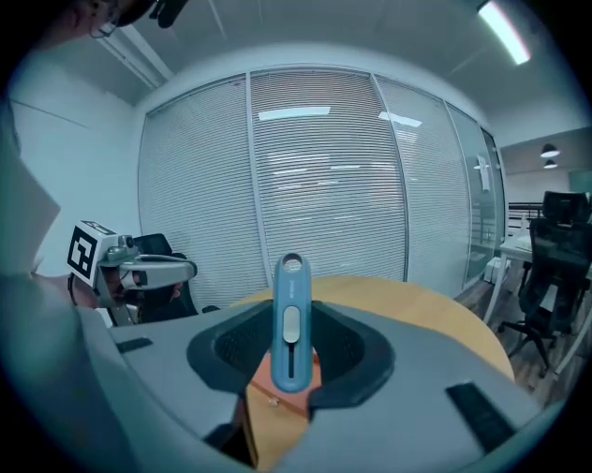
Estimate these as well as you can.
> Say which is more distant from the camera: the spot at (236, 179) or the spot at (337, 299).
the spot at (236, 179)
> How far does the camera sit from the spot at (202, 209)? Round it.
35 inches
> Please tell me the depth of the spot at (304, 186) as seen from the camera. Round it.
35 inches
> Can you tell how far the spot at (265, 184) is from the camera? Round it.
35 inches
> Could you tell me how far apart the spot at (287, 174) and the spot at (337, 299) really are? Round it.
31 inches
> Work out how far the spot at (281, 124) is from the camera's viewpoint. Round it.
33 inches
